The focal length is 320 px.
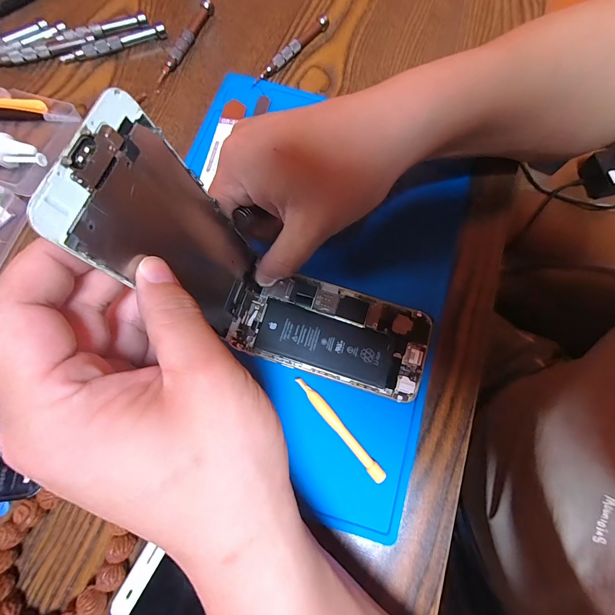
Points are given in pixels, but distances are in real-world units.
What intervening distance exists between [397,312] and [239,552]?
17.3cm

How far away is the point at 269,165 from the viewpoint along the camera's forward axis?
16.4 centimetres

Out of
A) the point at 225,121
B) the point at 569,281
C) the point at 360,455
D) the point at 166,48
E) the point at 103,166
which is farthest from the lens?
the point at 569,281

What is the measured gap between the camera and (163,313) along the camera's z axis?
12.8 centimetres

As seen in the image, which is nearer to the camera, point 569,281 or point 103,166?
point 103,166

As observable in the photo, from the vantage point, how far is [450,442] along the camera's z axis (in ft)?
0.717

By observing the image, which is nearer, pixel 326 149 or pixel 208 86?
pixel 326 149

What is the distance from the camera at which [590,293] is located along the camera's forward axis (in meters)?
0.460

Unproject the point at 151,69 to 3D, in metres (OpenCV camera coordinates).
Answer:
(-0.144, -0.220, 0.295)

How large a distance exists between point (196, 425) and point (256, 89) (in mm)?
296

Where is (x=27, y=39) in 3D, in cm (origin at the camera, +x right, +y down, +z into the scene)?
(-25.2, -24.1, 28.8)

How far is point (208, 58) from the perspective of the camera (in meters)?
0.298

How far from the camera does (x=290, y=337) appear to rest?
22.7 cm

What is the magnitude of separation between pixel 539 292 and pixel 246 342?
18.88 inches

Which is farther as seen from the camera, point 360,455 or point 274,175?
point 360,455

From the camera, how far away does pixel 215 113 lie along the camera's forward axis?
0.281 meters

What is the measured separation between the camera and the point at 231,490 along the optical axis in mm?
108

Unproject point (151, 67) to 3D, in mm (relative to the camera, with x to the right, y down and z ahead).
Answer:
(-143, -222, 295)

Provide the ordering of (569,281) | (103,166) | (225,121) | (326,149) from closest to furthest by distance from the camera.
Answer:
(103,166)
(326,149)
(225,121)
(569,281)

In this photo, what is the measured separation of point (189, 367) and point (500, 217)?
269mm

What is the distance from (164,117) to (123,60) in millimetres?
82

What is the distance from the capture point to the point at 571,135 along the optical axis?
229 millimetres

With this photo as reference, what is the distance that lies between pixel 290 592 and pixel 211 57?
39.0cm
